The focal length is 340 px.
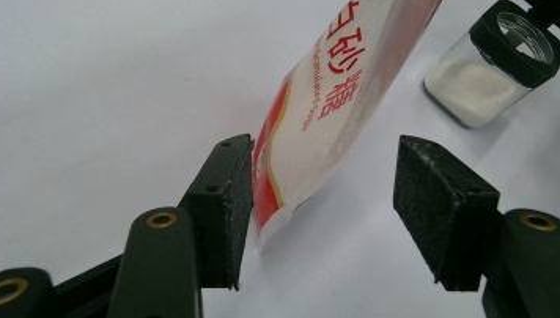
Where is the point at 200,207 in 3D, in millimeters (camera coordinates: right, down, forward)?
(-17, 11, 76)

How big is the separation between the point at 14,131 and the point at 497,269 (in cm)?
24.4

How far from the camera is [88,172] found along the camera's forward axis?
203mm

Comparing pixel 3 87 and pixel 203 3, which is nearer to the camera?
pixel 3 87

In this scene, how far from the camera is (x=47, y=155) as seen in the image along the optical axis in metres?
0.20

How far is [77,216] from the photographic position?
190mm

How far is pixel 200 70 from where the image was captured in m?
0.26

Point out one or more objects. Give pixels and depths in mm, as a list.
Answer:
- white sugar pouch [343, 87]: 146 mm

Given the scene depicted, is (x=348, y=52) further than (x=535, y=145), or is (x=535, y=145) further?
(x=535, y=145)

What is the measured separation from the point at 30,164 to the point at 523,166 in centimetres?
39.9

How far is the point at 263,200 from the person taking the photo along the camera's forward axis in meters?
0.17

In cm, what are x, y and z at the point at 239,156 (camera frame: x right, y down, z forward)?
(-1.1, -0.1, 9.5)

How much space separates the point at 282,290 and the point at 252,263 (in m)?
0.02

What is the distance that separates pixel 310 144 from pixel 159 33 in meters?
0.19

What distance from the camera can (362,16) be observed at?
0.16 meters

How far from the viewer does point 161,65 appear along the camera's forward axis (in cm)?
25.4

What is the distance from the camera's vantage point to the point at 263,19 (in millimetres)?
310

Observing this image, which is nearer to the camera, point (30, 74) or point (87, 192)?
point (87, 192)
